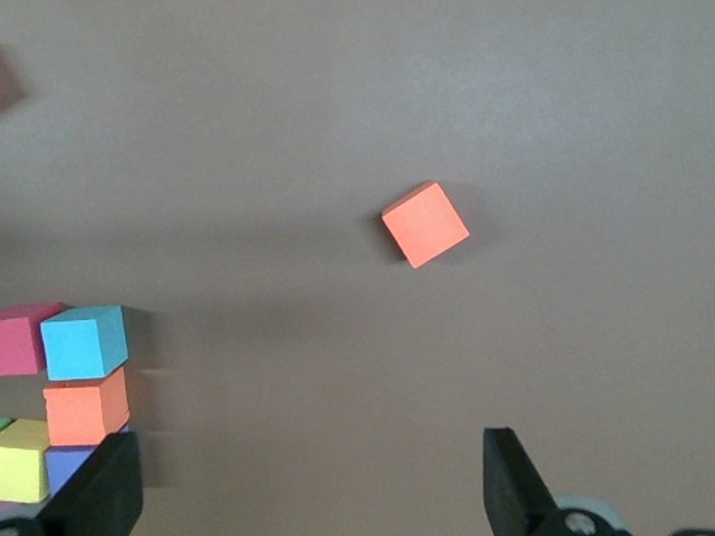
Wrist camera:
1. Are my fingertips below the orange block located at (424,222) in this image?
Yes.
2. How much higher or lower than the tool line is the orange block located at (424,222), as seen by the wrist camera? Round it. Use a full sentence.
In the wrist view, the vertical jog that puts the tool tip in line with the orange block located at (424,222) is 2 centimeters up.
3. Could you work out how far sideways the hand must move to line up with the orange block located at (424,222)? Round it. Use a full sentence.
To be in line with the orange block located at (424,222), the fingertips should slide 8 centimeters right.
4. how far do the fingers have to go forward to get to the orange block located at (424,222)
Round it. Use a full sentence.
The remaining forward travel before the fingers are even with the orange block located at (424,222) is 39 centimeters.
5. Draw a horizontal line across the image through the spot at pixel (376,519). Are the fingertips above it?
Yes.
